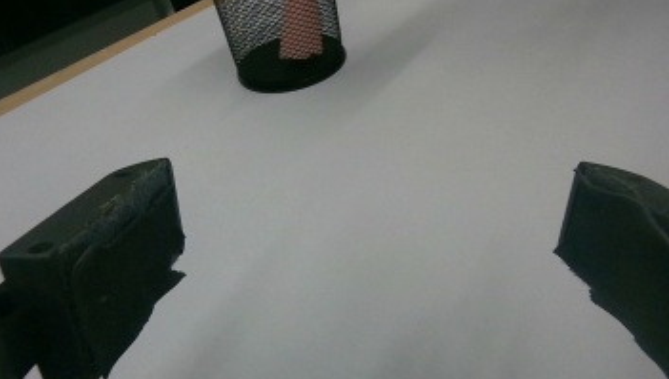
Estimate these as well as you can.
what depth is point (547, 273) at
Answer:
151 mm
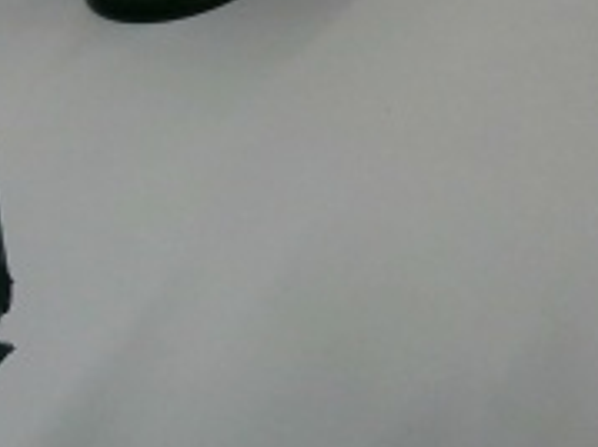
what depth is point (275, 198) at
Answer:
201 mm
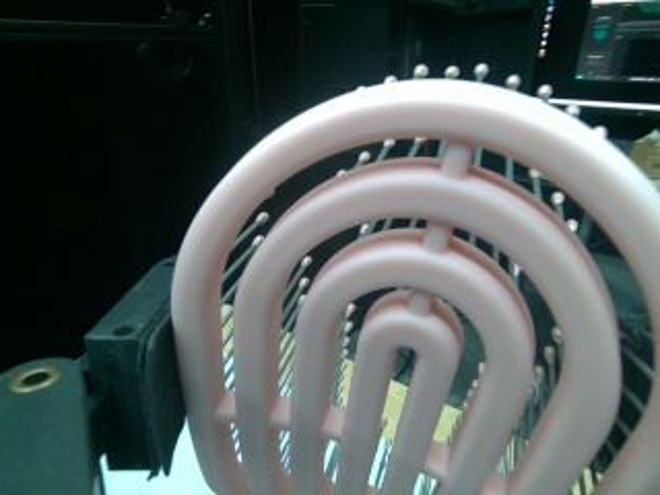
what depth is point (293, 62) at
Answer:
1222 mm
